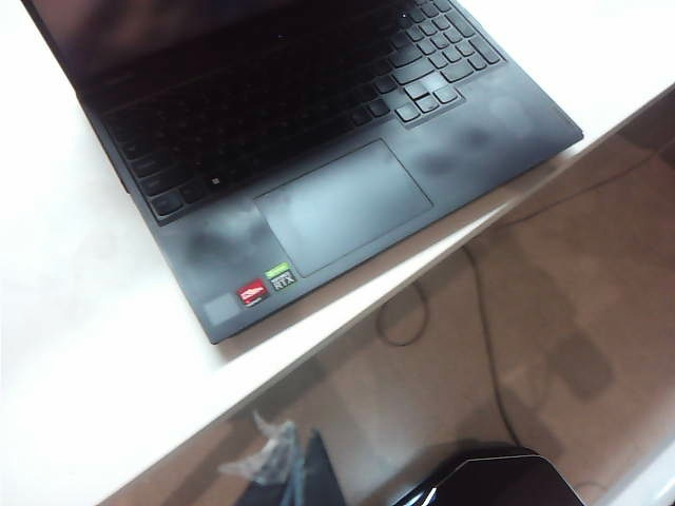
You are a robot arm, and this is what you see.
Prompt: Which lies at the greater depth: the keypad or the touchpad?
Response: Between the keypad and the touchpad, the object deeper in the scene is the keypad.

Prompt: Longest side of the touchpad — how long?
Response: Taking its longest dimension, the touchpad measures about 11.9 cm.

